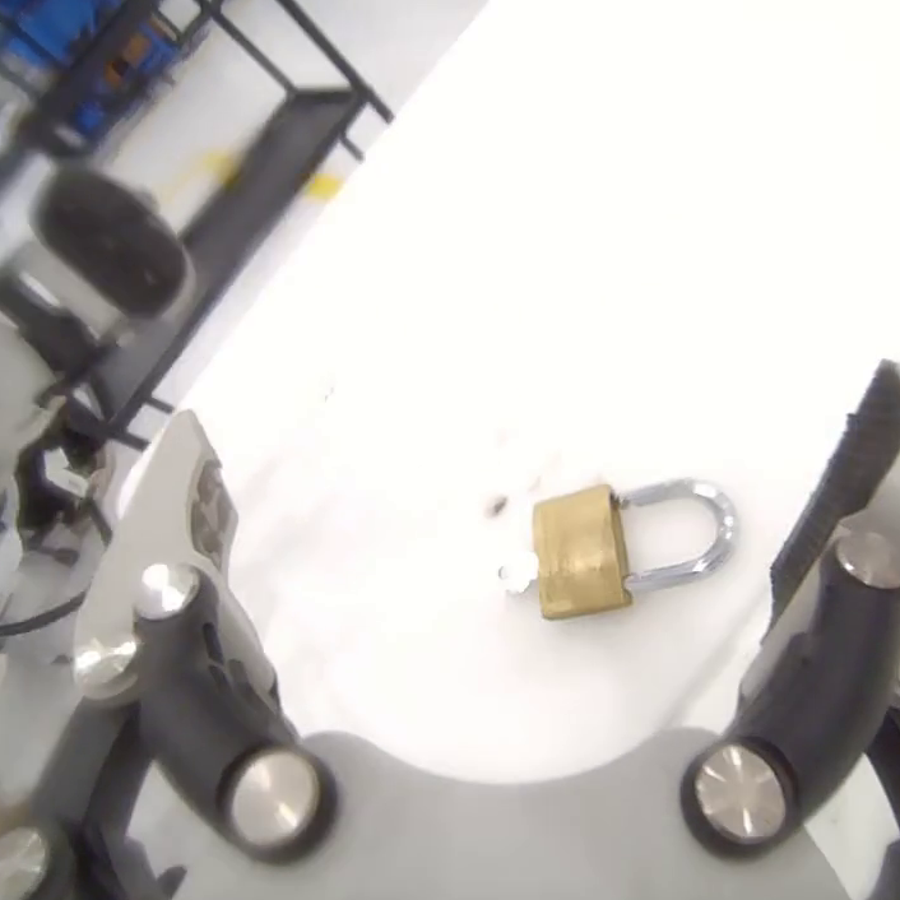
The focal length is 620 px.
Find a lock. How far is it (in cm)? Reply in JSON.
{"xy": [581, 564], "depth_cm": 21.7}
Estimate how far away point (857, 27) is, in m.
0.289
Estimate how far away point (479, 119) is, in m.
0.446
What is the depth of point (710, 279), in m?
0.266
